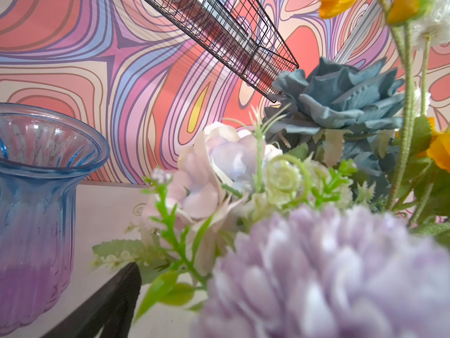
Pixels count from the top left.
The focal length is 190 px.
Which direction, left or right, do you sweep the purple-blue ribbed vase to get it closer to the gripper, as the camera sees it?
right
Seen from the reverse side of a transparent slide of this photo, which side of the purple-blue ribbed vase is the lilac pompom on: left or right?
left
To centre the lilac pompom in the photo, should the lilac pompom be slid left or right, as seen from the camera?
left
